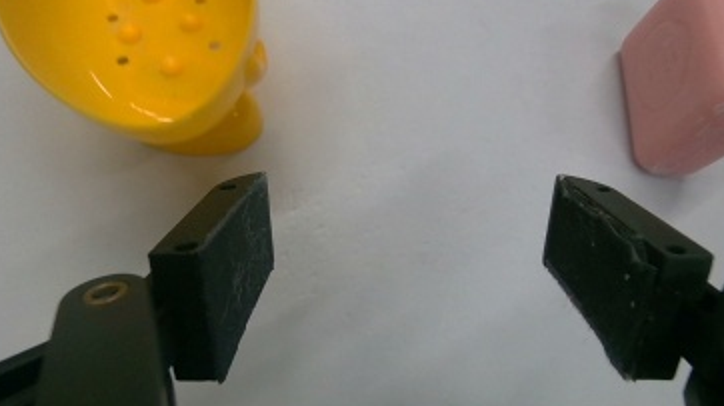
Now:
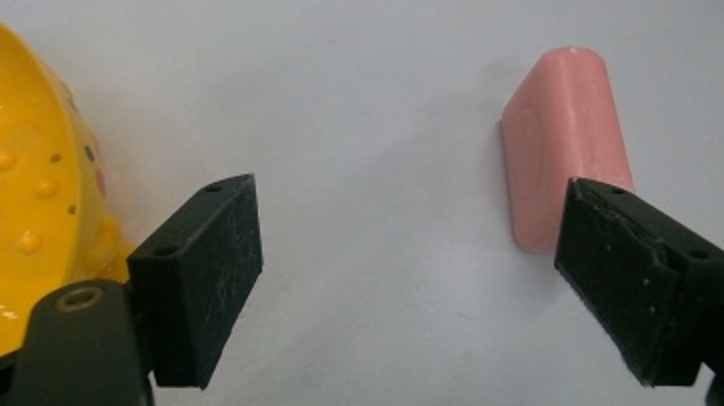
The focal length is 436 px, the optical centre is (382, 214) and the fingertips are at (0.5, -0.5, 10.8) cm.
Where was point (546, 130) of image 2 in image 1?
[694, 33]
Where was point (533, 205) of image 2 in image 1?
[664, 113]
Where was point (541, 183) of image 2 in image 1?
[681, 87]
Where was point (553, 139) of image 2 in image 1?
[703, 39]
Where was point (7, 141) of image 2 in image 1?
out of view
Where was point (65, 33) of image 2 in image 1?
out of view
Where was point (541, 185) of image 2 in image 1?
[681, 90]
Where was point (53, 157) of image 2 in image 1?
out of view
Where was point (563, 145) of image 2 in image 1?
[714, 47]
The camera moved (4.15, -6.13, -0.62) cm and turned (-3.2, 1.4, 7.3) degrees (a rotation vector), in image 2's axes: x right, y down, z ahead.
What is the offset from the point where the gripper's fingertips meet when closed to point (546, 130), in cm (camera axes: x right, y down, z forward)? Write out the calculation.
Match in image 1: (694, 33)
Lens distortion: small
With the camera's turn undone = (694, 33) rotated by (3.2, -1.4, -7.3) degrees = (659, -31)
Parallax in y = -31 − 130 = -161 px
Pixels from centre = -31 − 214 = -245 px
Depth = (focal length × move down − pixels from centre × move ahead) ÷ parallax = (436 × (-6.13) − (-245) × (-0.62)) ÷ (-161) = (-2672.68 − 151.9) ÷ (-161) = -2824.58 ÷ (-161) = 17.5 cm
Right of the camera = (x − centre x) × depth ÷ focal length = (546 − 382) × 17.5 ÷ 436 = 6.6 cm
Down from the camera = (y − centre y) × depth ÷ focal length = (130 − 214) × 17.5 ÷ 436 = -3.4 cm
Offset = (right, down, depth) − fingertips = (6.6, -3.4, 17.5) − (0.5, -0.5, 10.8) = (6.1, -2.9, 6.7) cm
Would the fingertips close on that exact spot? no
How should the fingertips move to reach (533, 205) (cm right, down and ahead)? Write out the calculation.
Match in image 1: (664, 113)
Lens distortion: small
With the camera's turn undone = (664, 113) rotated by (3.2, -1.4, -7.3) degrees = (637, 54)
Parallax in y = 54 − 205 = -151 px
Pixels from centre = 54 − 214 = -160 px
Depth = (focal length × move down − pixels from centre × move ahead) ÷ parallax = (436 × (-6.13) − (-160) × (-0.62)) ÷ (-151) = (-2672.68 − 99.2) ÷ (-151) = -2771.88 ÷ (-151) = 18.4 cm
Right of the camera = (x − centre x) × depth ÷ focal length = (533 − 382) × 18.4 ÷ 436 = 6.4 cm
Down from the camera = (y − centre y) × depth ÷ focal length = (205 − 214) × 18.4 ÷ 436 = -0.4 cm
Offset = (right, down, depth) − fingertips = (6.4, -0.4, 18.4) − (0.5, -0.5, 10.8) = (5.9, 0.1, 7.6) cm
Would the fingertips close on that exact spot? no
